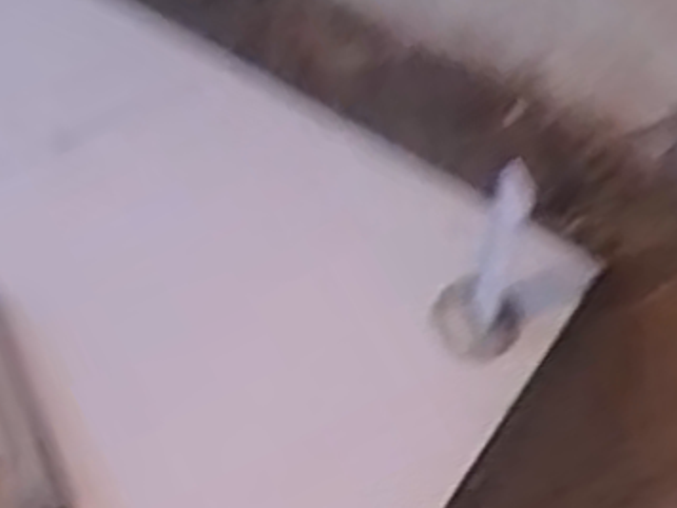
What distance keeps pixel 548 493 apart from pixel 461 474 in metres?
0.062

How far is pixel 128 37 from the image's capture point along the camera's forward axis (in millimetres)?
1117

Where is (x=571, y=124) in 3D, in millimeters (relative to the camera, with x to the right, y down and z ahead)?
(181, -101, 1070)

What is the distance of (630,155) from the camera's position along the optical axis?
41.91 inches

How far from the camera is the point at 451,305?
98.4cm

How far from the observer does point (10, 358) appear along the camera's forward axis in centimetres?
95.7

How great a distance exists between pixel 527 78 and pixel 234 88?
0.240m

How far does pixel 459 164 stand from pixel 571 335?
0.709 feet

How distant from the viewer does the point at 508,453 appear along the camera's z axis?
94.8 cm

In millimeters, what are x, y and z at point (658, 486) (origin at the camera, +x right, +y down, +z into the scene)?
(222, 162, 945)

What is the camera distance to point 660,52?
3.196 ft

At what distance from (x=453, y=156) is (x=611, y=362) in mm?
250

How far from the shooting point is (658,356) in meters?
0.979

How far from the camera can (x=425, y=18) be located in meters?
1.071

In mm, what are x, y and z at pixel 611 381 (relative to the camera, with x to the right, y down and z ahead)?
(194, 91, 970)

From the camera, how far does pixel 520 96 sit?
3.534 feet
